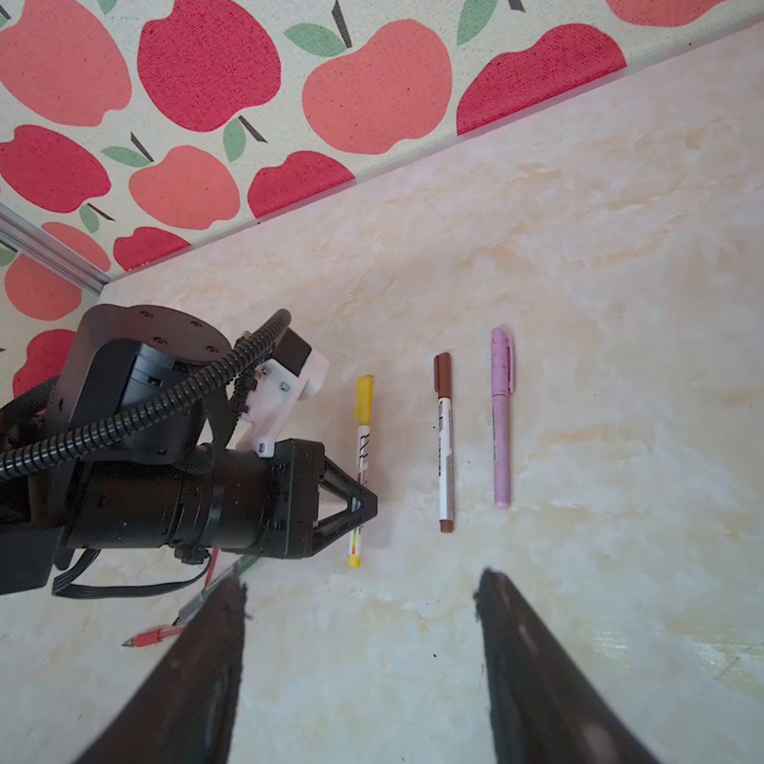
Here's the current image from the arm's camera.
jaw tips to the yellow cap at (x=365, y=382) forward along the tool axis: 309 millimeters.
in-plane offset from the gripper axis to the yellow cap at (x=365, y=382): 9 millimeters to the right, 143 millimeters down.
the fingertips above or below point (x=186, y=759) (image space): Above.
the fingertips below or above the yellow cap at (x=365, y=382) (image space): Below.
